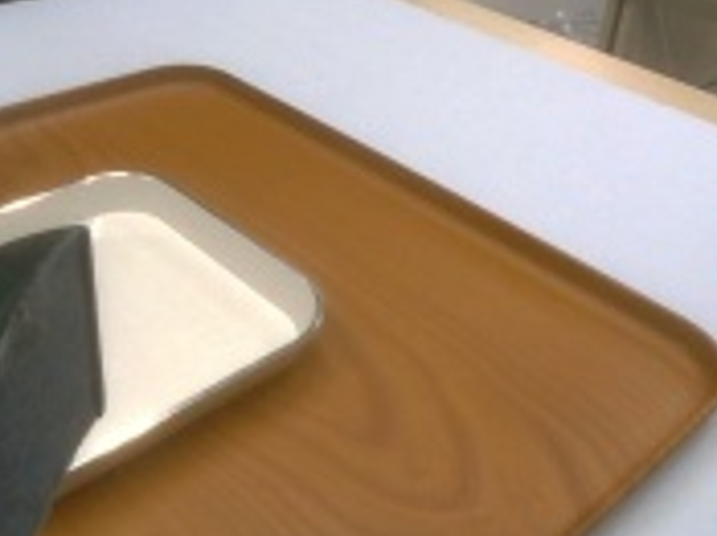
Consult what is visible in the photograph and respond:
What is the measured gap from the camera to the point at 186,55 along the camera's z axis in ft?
2.002

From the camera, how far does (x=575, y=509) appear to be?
1.001ft

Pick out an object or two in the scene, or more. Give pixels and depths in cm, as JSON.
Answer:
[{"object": "tray", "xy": [456, 415], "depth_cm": 33.5}, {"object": "dish", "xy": [182, 296], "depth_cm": 37.8}]

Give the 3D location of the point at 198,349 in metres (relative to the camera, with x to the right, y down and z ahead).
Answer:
(-0.063, 0.032, 0.352)

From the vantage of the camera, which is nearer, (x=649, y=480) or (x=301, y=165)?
(x=649, y=480)

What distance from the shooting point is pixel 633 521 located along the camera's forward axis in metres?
0.309

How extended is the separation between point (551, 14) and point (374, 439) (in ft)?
8.067

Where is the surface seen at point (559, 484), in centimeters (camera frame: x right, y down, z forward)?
(6.9, 7.4, 31.3)

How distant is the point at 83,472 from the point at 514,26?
0.675m

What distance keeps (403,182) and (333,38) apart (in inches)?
9.04

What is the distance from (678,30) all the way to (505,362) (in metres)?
2.002

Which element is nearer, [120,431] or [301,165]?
[120,431]

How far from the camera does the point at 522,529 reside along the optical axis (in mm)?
296

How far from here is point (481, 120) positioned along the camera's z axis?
561mm

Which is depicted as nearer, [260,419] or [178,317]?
[260,419]

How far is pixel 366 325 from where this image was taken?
0.373 m

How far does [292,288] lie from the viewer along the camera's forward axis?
0.376m

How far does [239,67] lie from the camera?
600mm
